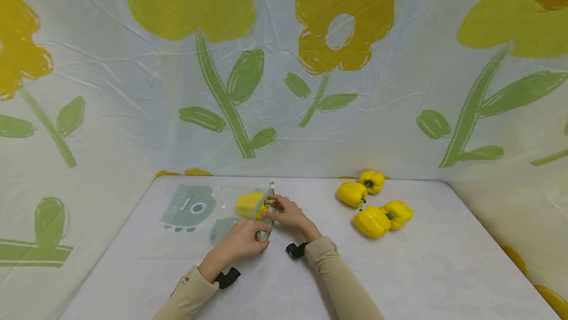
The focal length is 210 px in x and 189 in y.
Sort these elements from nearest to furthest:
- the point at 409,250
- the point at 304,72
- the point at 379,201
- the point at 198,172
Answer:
the point at 304,72, the point at 409,250, the point at 379,201, the point at 198,172

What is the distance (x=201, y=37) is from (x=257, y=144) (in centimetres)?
30.4

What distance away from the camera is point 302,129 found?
1.815 feet

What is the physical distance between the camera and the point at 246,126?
1.793ft

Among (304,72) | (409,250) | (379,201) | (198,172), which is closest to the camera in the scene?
(304,72)

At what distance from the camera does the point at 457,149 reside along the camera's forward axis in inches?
22.96

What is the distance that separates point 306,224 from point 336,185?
10.17 inches

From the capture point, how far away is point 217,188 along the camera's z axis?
665 mm

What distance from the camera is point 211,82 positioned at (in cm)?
46.9

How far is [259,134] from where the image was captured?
56.6 cm

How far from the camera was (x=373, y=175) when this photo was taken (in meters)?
0.637

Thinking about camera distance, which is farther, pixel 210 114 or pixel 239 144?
pixel 239 144

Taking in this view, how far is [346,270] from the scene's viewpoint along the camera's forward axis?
1.286ft

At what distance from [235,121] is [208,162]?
0.208m

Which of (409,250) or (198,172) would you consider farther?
(198,172)

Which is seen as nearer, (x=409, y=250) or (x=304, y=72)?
(x=304, y=72)

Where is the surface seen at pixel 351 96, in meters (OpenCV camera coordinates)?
(0.160, -0.163, 0.487)

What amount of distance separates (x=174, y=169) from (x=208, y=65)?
0.416 metres

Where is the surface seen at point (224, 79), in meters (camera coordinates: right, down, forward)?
(-0.133, -0.201, 0.468)

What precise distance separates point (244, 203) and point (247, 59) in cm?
38.4

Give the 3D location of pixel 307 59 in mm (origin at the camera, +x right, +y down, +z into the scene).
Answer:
(49, -225, 419)

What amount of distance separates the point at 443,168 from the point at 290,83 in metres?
0.572

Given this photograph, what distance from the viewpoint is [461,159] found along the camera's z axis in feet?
2.001
